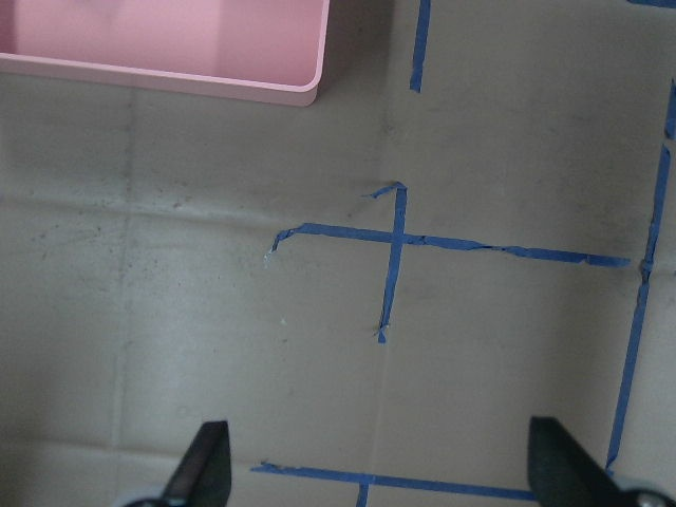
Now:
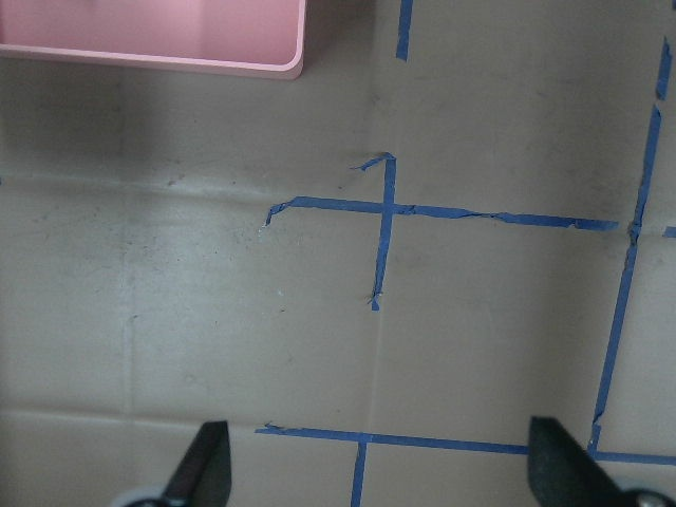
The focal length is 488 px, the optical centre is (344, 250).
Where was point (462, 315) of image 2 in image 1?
[470, 350]
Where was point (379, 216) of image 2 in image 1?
[389, 245]
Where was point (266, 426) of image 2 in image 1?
[262, 464]
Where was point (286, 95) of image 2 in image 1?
[299, 121]
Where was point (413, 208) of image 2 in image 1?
[423, 239]
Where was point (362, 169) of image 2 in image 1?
[373, 197]
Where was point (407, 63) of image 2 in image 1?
[420, 95]
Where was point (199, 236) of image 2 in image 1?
[202, 260]
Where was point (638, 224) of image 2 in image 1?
[649, 262]
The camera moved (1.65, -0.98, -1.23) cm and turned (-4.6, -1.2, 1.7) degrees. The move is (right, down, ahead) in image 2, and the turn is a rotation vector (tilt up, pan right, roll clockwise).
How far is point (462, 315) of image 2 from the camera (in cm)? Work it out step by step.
Match in image 1: (470, 350)
Lens distortion: small
With the camera's turn undone = (470, 350) rotated by (4.6, 1.2, -1.7) degrees = (482, 306)
Disparity in x = 482 − 462 = 20 px
Pixels from centre = 482 − 344 = 138 px
Depth = (focal length × move right − pixels from centre × move ahead) ÷ disparity = (488 × 1.65 − 138 × (-1.23)) ÷ 20 = (805.2 − (-169.74)) ÷ 20 = 974.94 ÷ 20 = 48.7 cm
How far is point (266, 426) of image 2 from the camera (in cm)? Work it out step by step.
Match in image 1: (262, 464)
Lens distortion: small
With the camera's turn undone = (262, 464) rotated by (4.6, 1.2, -1.7) degrees = (280, 420)
Disparity in x = 280 − 266 = 14 px
Pixels from centre = 280 − 344 = -64 px
Depth = (focal length × move right − pixels from centre × move ahead) ÷ disparity = (488 × 1.65 − (-64) × (-1.23)) ÷ 14 = (805.2 − 78.72) ÷ 14 = 726.48 ÷ 14 = 51.9 cm
